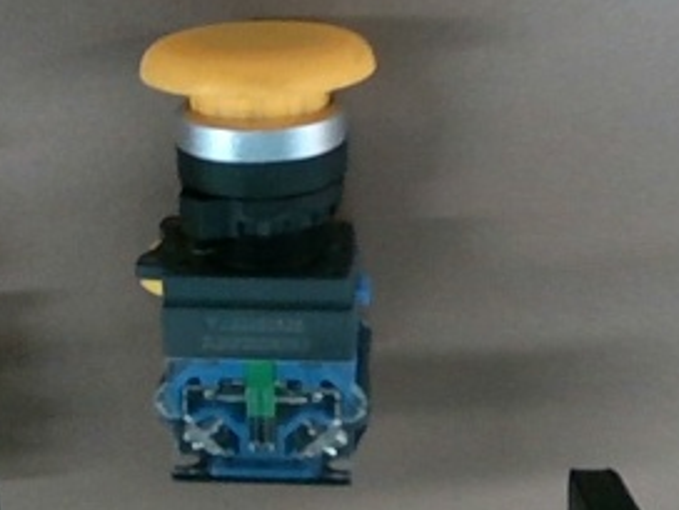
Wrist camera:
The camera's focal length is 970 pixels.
Q: distance camera the spot at [365, 193]
Roughly is fine. Reply in plain English.
A: Depth: 19 cm.
Q: Compute the depth of the spot at [258, 218] in camera coordinates. Roughly is fine. Reply in plain English.
A: 16 cm or so.
Q: In this picture, how far from the camera is the spot at [43, 363]? Roughly is fine. Reply in plain English.
A: About 21 cm.
Q: Distance, the spot at [258, 218] to the spot at [365, 193]? Roughly is fine. Reply in plain English.
A: roughly 3 cm
Q: Work out how far the spot at [33, 196] is from the camera's viewpoint. Roughly is fine. Reply in plain English.
A: 19 cm from the camera.
Q: Now find how far the spot at [33, 196] is from the spot at [443, 148]. Roughly is fine. Reply in plain English.
A: 8 cm
Q: quick q: the spot at [91, 308] under 30 cm from the cam? (yes/no)
A: yes
Q: How far does the camera sit from the spot at [662, 383]? Roughly is fine. Reply in plain English.
A: Somewhere near 20 cm.
